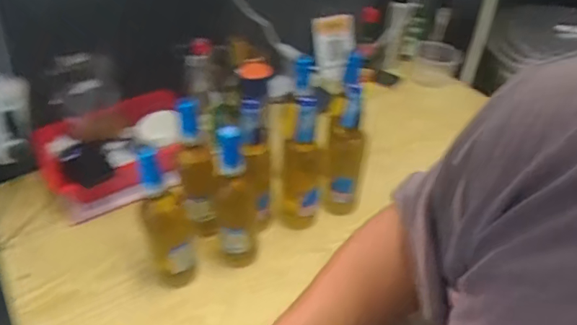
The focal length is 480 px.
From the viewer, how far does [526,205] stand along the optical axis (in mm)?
226

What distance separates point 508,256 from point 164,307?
653 millimetres

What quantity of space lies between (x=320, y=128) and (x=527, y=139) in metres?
0.870

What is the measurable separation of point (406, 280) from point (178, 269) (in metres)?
0.486

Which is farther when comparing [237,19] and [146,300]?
[237,19]

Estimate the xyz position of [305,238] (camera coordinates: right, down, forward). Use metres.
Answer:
(0.032, 0.143, 0.907)

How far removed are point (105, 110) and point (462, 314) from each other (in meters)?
0.940

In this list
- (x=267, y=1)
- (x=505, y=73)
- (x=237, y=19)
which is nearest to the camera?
(x=237, y=19)

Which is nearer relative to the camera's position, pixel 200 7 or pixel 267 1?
pixel 200 7

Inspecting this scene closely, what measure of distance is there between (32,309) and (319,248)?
19.82 inches

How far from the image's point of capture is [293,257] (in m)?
0.885

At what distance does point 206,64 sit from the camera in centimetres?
100.3

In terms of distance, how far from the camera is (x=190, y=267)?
83.0cm

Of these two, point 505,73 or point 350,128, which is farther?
point 505,73

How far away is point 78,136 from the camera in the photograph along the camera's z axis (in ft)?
3.474

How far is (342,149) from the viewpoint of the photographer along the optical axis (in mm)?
880

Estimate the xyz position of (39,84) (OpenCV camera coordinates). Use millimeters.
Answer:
(-518, -161, 1006)

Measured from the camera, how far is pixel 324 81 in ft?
3.979

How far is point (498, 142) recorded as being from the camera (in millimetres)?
259

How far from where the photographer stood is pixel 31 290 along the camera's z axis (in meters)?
0.848

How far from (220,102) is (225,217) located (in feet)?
1.122

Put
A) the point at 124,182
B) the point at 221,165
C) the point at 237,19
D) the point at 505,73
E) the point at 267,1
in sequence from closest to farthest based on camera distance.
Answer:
the point at 221,165
the point at 124,182
the point at 237,19
the point at 267,1
the point at 505,73

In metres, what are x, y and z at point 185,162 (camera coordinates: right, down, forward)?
(-0.174, 0.001, 0.814)
